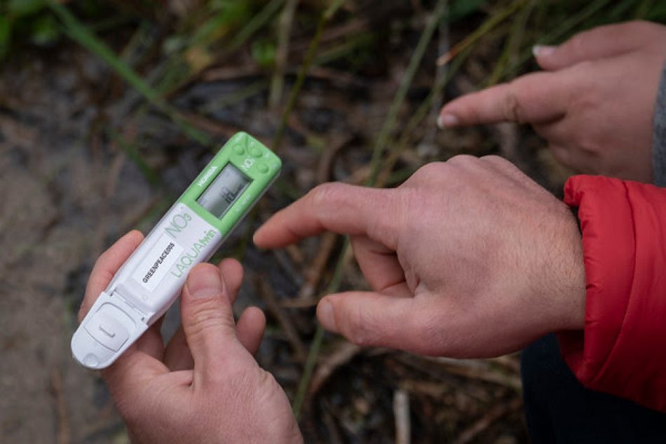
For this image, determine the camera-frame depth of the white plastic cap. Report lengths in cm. Around 53.7 cm.
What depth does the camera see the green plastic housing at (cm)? It's about 57.7 cm away.
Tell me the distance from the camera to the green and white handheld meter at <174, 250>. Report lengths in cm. Looks like 55.5 cm.
